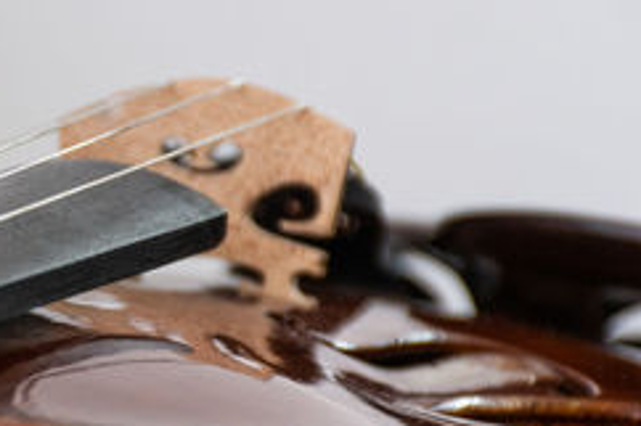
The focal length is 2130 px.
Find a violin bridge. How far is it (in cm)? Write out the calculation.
Pixel: (237, 168)
Edges: (120, 101), (335, 226)
Size in the image = sqrt((335 - 120)^2 + (226 - 101)^2) = 249 px
Physical size: about 3.3 cm
Depth = focal length * physical size / size in the image = 2130 * 3.3 / 249 = 28.2 cm
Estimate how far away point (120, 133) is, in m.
0.283
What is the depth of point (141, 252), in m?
0.235
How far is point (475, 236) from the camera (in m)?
0.333
